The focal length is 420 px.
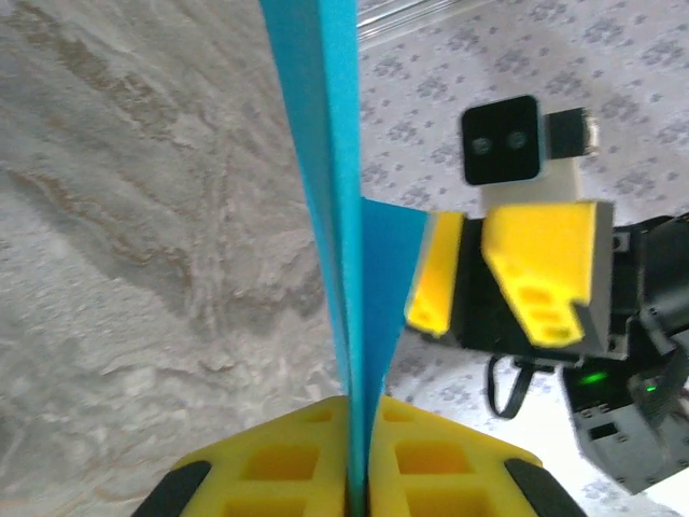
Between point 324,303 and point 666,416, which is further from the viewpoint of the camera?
point 324,303

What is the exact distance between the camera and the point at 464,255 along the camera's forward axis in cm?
20.3

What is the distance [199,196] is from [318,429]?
12.27 inches

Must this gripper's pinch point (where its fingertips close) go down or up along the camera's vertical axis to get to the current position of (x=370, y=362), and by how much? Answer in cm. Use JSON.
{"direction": "up", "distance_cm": 2.0}

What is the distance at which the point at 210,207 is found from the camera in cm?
36.0

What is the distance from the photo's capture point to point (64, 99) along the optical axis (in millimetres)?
250

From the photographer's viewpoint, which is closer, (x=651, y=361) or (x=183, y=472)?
(x=183, y=472)

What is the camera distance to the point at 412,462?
0.07m

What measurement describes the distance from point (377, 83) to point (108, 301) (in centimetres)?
62.3

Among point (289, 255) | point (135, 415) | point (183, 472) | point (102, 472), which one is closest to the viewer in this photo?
point (183, 472)

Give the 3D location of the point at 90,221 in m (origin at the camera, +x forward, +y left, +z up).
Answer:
(0.253, 0.156, 0.023)

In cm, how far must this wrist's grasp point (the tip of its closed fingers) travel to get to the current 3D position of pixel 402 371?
66.9

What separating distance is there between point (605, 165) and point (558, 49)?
0.19m

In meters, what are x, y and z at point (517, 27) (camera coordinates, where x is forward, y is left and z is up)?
(0.657, -0.263, 0.364)

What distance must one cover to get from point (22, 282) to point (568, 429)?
0.69m

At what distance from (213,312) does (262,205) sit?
0.464 feet

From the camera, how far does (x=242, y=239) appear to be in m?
0.40

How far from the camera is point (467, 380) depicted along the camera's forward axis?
0.70m

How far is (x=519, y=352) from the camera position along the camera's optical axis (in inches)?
7.29

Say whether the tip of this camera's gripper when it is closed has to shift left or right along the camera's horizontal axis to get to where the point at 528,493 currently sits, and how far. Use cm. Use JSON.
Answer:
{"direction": "right", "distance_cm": 2.2}

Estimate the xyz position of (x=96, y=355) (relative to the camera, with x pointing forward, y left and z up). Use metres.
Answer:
(0.240, 0.145, -0.055)

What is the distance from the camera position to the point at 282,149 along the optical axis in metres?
0.51

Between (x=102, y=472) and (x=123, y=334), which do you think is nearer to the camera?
(x=102, y=472)

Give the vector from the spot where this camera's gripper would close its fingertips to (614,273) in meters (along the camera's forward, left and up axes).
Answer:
(0.084, -0.110, 0.029)

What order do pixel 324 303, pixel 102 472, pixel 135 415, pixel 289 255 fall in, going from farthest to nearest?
pixel 324 303
pixel 289 255
pixel 135 415
pixel 102 472

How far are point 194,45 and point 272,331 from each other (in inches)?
10.80

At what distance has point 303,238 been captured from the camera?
1.688 feet
